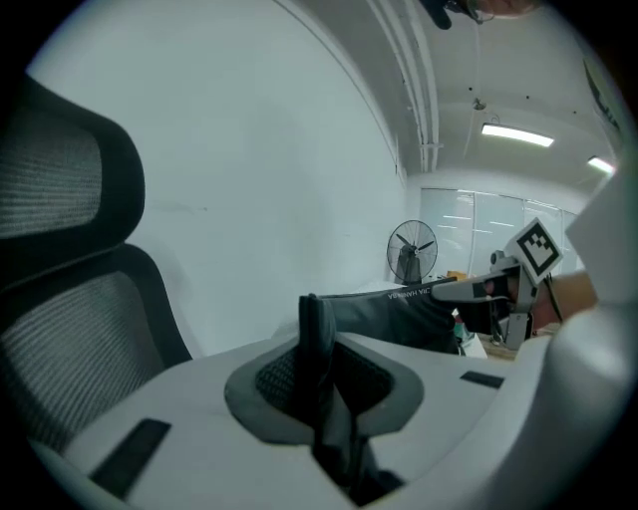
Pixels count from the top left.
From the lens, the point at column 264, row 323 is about 46.5 cm away.
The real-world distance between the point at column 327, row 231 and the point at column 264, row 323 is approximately 46.5 cm.
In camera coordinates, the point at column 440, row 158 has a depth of 243.1 cm.
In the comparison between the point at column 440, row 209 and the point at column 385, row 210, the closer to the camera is the point at column 385, row 210.
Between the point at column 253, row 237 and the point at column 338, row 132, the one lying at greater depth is the point at column 338, row 132.
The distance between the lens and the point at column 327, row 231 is 69.1 cm.
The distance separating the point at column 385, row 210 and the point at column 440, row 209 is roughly 221.4 cm.
